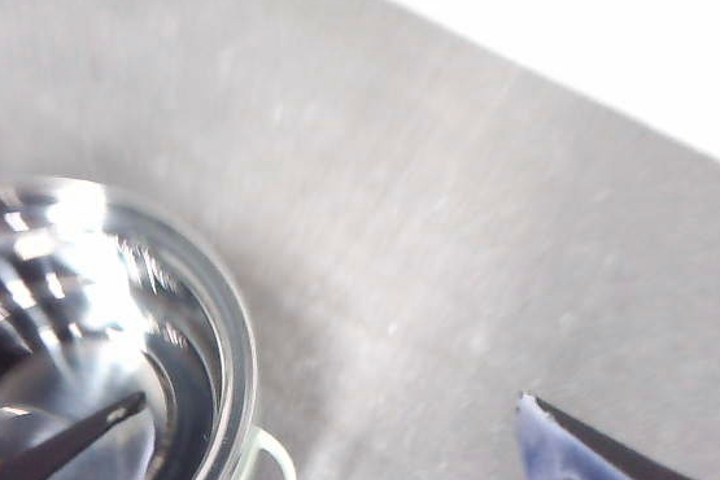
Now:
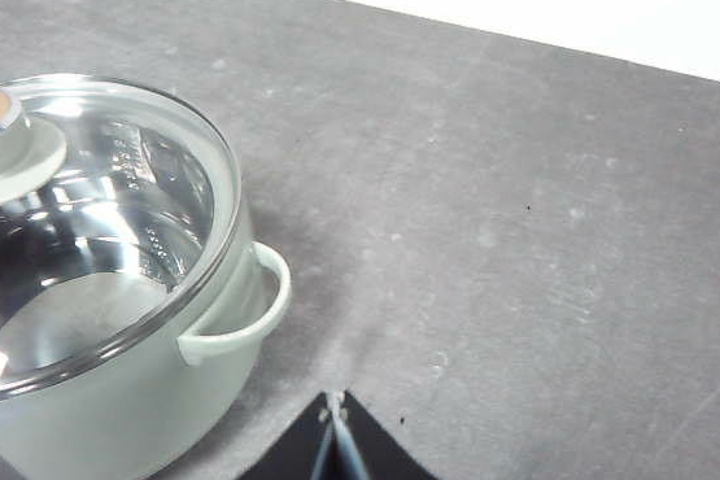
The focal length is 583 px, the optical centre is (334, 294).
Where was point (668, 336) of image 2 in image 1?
hidden
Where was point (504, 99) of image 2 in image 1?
[519, 159]
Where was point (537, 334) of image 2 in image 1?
[512, 460]
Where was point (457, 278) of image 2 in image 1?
[446, 386]
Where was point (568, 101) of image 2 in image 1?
[583, 172]
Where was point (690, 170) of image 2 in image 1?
[683, 279]
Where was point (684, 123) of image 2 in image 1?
[689, 217]
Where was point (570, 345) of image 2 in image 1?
hidden
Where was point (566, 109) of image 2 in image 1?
[579, 183]
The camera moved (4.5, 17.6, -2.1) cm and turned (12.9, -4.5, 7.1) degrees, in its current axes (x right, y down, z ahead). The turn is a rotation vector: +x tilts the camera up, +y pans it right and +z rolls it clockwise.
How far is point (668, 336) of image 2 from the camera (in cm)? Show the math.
Match in image 1: hidden, so can't triangulate
Depth by eye ≈ 42.1 cm
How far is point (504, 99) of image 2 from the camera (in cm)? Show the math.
Match in image 1: (519, 159)
Lens distortion: small
With the camera's turn undone = (519, 159) rotated by (-12.9, 4.5, -7.1) degrees = (554, 266)
Shift in y = 266 − 99 = 167 px
Pixels from centre = 266 − 294 = -28 px
Depth = (focal length × move down − pixels from centre × move ahead) ÷ shift = (583 × 17.6 − (-28) × (-2.1)) ÷ 167 = (10260.8 − 58.8) ÷ 167 = 10202 ÷ 167 = 61.1 cm
